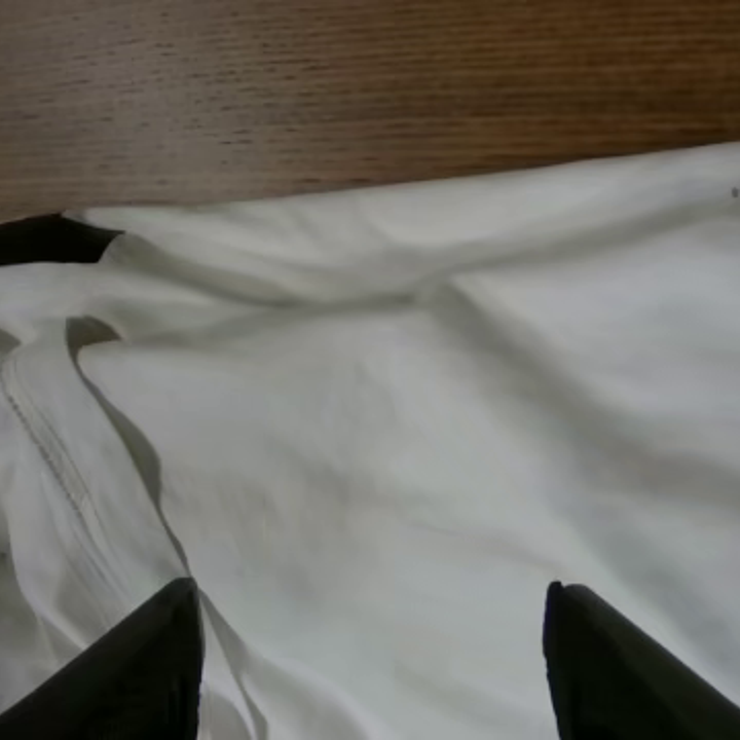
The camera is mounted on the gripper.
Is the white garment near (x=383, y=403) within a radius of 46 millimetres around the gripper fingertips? nope
